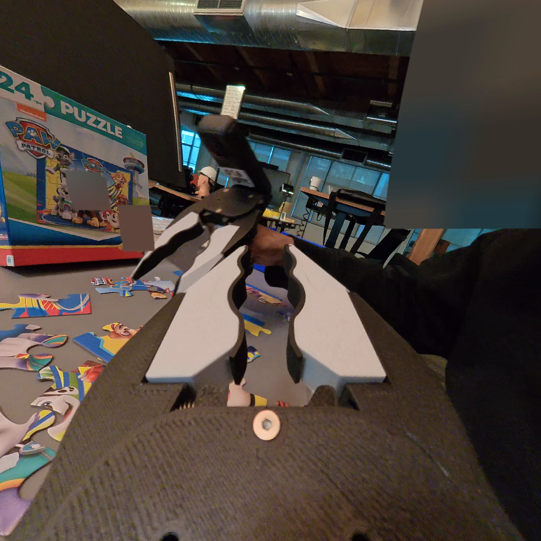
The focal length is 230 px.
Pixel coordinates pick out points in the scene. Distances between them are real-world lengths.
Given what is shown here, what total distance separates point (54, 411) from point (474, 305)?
0.428m

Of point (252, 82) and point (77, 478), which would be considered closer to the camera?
point (77, 478)

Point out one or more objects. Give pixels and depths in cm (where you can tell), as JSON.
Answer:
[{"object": "dark sleeve", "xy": [366, 278], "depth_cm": 37.1}, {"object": "upright puzzle box", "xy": [73, 190]}]

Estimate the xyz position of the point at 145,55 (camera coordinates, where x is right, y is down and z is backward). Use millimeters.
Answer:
(-249, -429, -453)

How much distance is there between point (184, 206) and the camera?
2.738 metres

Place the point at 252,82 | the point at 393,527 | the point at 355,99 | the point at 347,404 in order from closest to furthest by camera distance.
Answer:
the point at 393,527 < the point at 347,404 < the point at 355,99 < the point at 252,82

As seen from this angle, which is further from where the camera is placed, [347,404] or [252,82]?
[252,82]

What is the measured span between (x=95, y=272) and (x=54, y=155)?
0.154 meters

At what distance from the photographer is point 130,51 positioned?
1.391 ft

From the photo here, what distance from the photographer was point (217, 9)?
7.983 ft

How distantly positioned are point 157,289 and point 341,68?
15.294 feet

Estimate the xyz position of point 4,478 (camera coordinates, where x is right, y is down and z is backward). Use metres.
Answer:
(-0.132, 0.104, -0.113)

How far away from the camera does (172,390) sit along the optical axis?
0.198 feet

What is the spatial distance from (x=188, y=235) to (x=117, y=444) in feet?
0.782

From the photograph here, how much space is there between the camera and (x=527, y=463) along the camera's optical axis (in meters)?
0.166

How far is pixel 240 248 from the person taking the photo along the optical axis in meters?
0.127

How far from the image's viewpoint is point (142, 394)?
2.34 inches

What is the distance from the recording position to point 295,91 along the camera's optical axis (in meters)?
4.677
